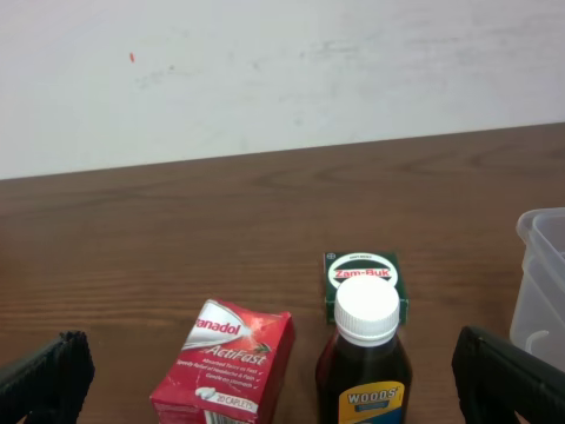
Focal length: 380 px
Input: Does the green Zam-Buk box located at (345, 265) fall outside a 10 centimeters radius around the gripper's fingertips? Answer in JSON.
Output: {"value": true}
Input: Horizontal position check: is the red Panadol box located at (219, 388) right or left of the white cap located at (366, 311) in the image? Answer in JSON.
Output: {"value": "left"}
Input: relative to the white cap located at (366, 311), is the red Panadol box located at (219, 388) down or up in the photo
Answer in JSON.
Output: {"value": "down"}
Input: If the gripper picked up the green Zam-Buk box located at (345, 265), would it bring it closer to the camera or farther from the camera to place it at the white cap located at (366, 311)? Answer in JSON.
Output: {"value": "closer"}
